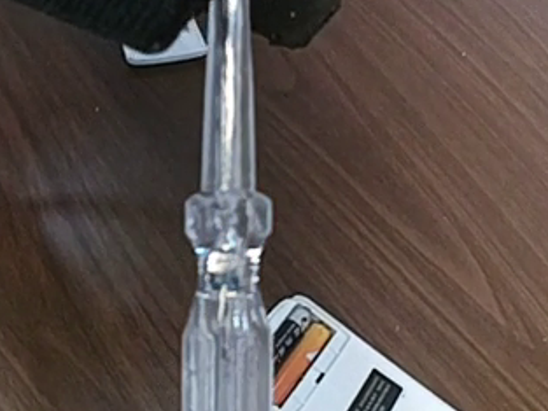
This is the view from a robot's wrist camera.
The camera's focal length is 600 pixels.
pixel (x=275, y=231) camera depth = 29.5 cm.
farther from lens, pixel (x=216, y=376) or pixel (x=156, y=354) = Pixel (x=156, y=354).
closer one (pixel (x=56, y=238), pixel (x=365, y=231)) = Pixel (x=56, y=238).
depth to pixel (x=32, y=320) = 23.9 cm.
